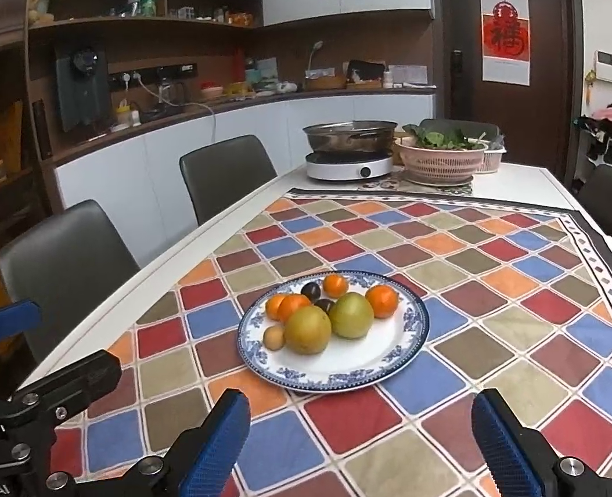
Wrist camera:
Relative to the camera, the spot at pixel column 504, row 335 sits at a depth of 13.6 inches.
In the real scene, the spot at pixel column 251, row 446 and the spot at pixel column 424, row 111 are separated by 77.9 inches, point to point.
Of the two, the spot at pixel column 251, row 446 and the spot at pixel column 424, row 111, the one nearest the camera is the spot at pixel column 251, row 446.
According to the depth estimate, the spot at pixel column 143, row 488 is 2.5 inches from the camera.
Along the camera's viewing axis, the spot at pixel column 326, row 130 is 36.3 inches out.
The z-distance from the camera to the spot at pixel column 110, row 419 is 12.1 inches.
